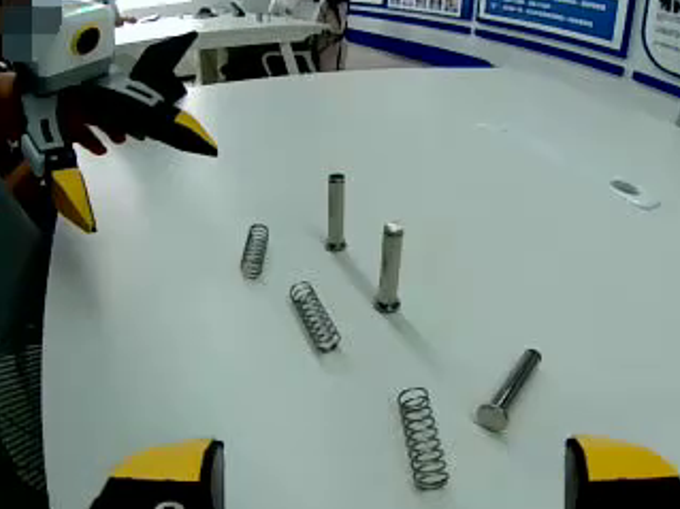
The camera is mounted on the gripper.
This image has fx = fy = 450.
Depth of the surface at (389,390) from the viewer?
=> About 22.8 cm
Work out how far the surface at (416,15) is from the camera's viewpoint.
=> About 320.6 cm
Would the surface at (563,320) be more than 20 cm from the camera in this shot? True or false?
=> True
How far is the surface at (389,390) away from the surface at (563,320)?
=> About 13.2 cm
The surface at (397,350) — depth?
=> About 25.2 cm
